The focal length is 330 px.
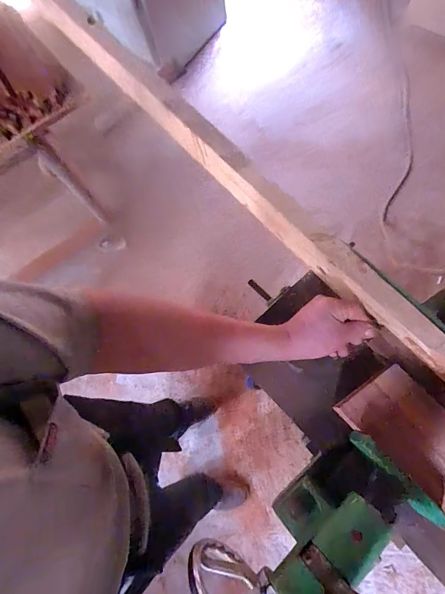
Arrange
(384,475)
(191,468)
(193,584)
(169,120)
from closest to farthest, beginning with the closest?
(384,475), (193,584), (169,120), (191,468)

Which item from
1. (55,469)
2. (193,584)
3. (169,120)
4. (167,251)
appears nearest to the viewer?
(55,469)

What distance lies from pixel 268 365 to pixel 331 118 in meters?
1.678

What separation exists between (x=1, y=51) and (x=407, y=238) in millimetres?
1527

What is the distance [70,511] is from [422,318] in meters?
0.420

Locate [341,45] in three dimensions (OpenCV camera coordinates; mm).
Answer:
(638, -1308, 1768)

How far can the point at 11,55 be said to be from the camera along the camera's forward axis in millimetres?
991

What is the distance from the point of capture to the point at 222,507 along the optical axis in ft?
3.720

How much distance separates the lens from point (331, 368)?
447 mm

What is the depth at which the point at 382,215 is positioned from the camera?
1481 millimetres

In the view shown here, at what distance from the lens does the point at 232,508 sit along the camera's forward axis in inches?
44.15

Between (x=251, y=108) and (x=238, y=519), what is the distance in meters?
1.983

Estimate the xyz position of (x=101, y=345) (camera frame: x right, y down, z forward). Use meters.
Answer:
(-0.123, 0.052, 0.355)

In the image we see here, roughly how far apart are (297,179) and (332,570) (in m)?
1.750

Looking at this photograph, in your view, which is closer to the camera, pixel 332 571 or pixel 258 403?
pixel 332 571

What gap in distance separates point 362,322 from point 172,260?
1363 millimetres

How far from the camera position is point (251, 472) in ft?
3.861

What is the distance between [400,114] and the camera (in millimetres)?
1674

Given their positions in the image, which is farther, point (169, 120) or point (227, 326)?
point (169, 120)

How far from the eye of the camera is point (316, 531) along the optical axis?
33.8 cm

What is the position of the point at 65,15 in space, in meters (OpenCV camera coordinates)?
(-0.248, -0.452, 0.607)

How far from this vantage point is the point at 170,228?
5.310 feet

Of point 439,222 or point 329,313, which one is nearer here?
point 329,313
